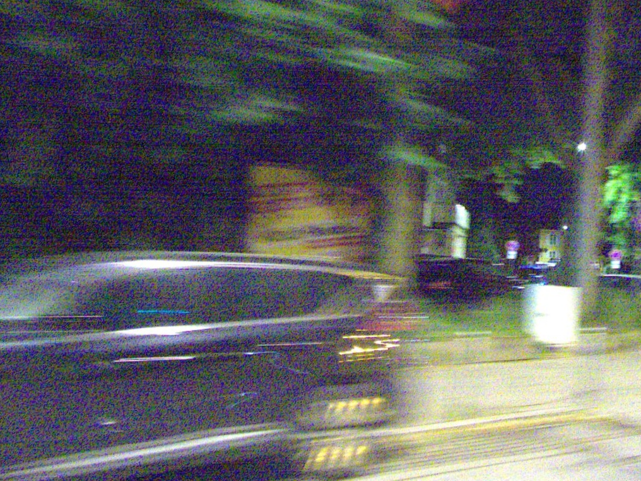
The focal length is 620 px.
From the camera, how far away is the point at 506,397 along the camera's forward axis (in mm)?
7383

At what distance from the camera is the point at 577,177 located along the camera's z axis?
12.4 meters

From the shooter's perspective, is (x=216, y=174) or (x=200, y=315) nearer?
(x=200, y=315)

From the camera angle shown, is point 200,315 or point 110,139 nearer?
point 200,315

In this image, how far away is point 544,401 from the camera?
7283 millimetres

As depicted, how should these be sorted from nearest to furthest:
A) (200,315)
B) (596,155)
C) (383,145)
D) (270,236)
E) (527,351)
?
1. (200,315)
2. (383,145)
3. (527,351)
4. (596,155)
5. (270,236)

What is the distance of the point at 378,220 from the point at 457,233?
26871 millimetres

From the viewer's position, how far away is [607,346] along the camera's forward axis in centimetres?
1169

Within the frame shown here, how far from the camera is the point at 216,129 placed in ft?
26.1

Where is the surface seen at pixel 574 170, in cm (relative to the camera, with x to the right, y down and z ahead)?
(616, -163, 1472)

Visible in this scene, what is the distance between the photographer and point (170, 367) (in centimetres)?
423

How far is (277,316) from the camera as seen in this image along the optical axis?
464cm

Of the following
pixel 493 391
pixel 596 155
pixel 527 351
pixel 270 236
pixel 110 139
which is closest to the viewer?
pixel 493 391

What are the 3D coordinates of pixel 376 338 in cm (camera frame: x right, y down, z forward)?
(45, 75, 491)

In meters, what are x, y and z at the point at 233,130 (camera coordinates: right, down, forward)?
(-1.23, -1.52, 9.23)

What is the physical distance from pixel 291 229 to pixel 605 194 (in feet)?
76.8

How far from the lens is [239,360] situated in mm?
4425

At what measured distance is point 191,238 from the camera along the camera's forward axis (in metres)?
9.14

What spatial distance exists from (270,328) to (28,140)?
5.59 meters

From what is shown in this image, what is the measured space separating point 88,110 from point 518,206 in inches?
1947

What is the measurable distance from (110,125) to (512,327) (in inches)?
291

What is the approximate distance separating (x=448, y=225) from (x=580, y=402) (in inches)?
1082

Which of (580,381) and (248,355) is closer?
(248,355)
